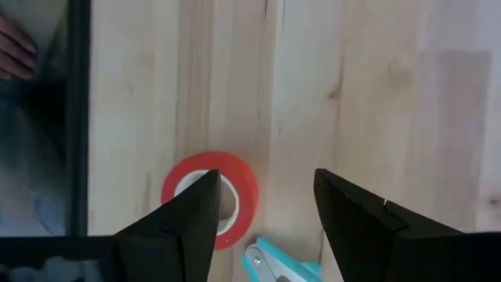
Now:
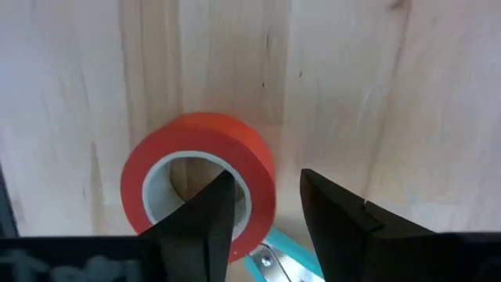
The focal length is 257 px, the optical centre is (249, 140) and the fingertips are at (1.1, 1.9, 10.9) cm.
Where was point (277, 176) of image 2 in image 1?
[261, 197]
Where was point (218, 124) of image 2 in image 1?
[228, 157]
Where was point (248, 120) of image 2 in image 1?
[246, 160]
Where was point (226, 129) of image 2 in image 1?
[233, 161]
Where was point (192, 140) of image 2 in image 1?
[210, 163]
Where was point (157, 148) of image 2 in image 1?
[187, 167]
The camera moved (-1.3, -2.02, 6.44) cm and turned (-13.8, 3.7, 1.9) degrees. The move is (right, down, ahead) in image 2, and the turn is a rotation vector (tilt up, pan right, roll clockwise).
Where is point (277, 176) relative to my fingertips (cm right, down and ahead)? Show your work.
Same point in image 1: (261, 197)
Lens distortion: small
With the camera's turn undone = (261, 197) rotated by (13.8, -3.7, -1.9) degrees = (245, 134)
Parallax in y = 134 - 176 = -42 px
Pixels from centre = 134 - 140 = -6 px
Depth = (focal length * move down - pixels from centre * move ahead) / parallax = (257 * (-2.02) - (-6) * 6.44) / (-42) = (-519.14 - (-38.64)) / (-42) = -480.5 / (-42) = 11.4 cm
Right of the camera = (x - centre x) * depth / focal length = (277 - 249) * 11.4 / 257 = 1.2 cm
Down from the camera = (y - centre y) * depth / focal length = (176 - 140) * 11.4 / 257 = 1.6 cm
Offset = (right, down, depth) - fingertips = (1.2, 1.6, 11.4) - (1.1, 1.9, 10.9) = (0.1, -0.3, 0.5) cm
Between the fingers? maybe
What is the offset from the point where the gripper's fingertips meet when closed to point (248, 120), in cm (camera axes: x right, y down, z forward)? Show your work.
Same point in image 1: (246, 160)
Lens distortion: small
With the camera's turn undone = (246, 160) rotated by (13.8, -3.7, -1.9) degrees = (229, 98)
Parallax in y = 98 - 120 = -22 px
Pixels from centre = 98 - 140 = -42 px
Depth = (focal length * move down - pixels from centre * move ahead) / parallax = (257 * (-2.02) - (-42) * 6.44) / (-22) = (-519.14 - (-270.48)) / (-22) = -248.66 / (-22) = 11.3 cm
Right of the camera = (x - centre x) * depth / focal length = (248 - 249) * 11.3 / 257 = 0.0 cm
Down from the camera = (y - centre y) * depth / focal length = (120 - 140) * 11.3 / 257 = -0.9 cm
Offset = (right, down, depth) - fingertips = (0.0, -0.9, 11.3) - (1.1, 1.9, 10.9) = (-1.1, -2.8, 0.4) cm
Between the fingers? no
